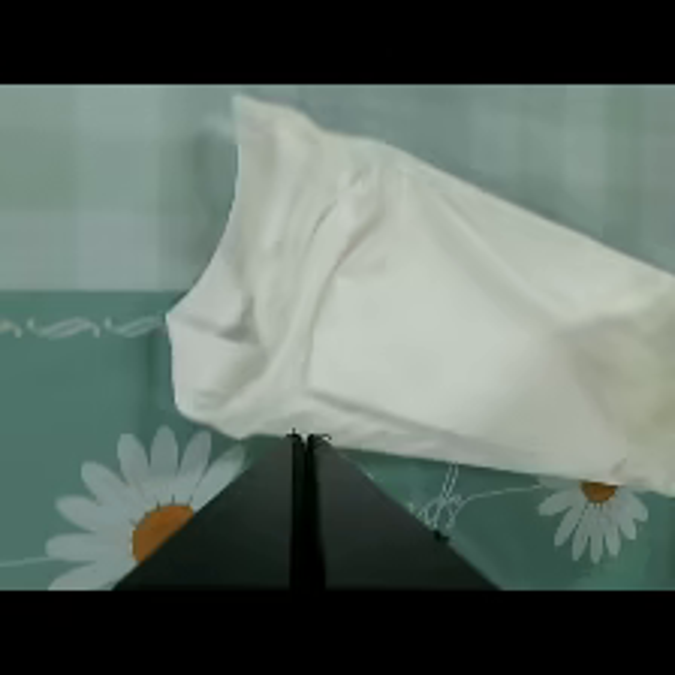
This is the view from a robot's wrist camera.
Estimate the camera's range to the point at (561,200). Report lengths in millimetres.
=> 488 mm
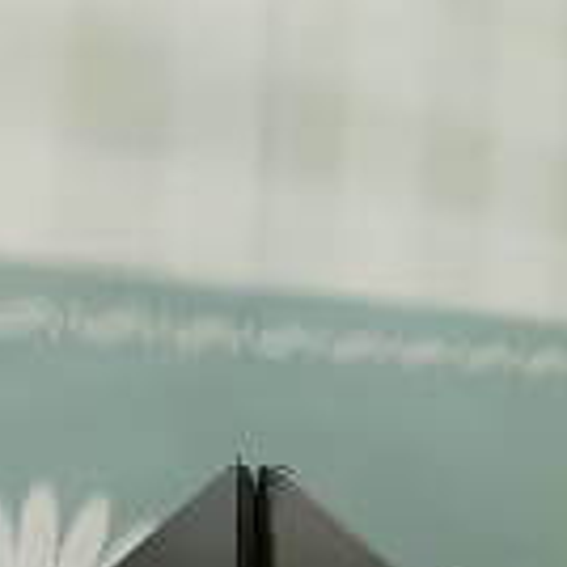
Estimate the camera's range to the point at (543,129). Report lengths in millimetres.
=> 471 mm
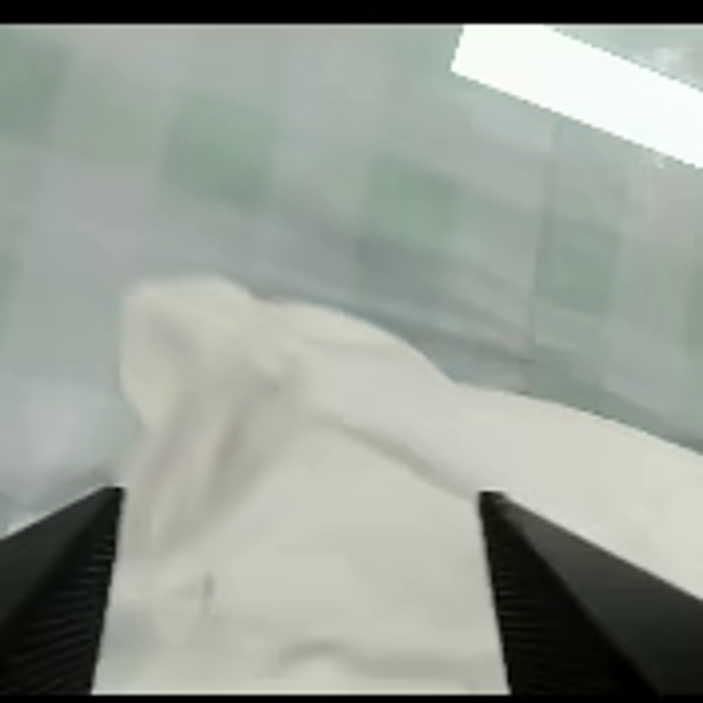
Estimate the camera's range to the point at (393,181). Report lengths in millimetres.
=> 375 mm
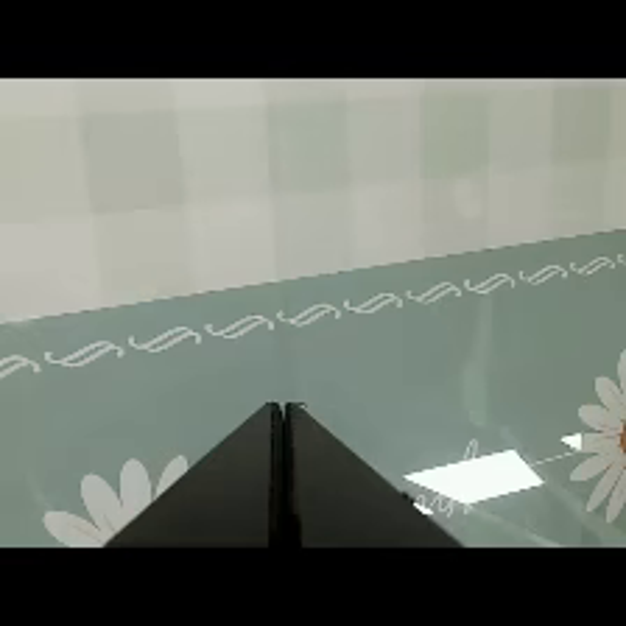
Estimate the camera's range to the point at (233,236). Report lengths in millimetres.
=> 299 mm
